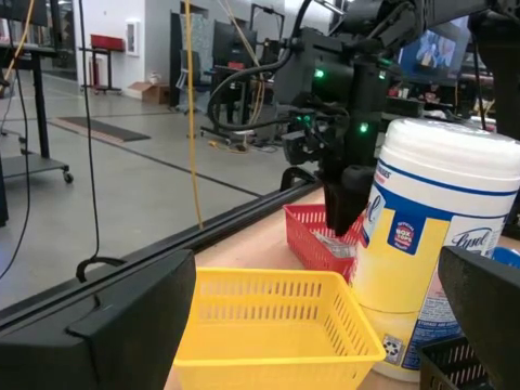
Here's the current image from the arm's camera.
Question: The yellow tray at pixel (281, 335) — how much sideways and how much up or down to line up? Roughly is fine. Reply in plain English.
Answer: 1 centimetre left and 18 centimetres down in the tool frame.

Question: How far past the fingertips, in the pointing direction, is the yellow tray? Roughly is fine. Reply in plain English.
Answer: The yellow tray is 17 centimetres ahead.

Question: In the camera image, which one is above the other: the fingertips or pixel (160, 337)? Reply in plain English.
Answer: The fingertips appear above pixel (160, 337) in the camera image.

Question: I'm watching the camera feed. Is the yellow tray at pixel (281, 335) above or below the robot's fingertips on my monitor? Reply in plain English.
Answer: The yellow tray at pixel (281, 335) appears below the robot's fingertips in the 2D image.

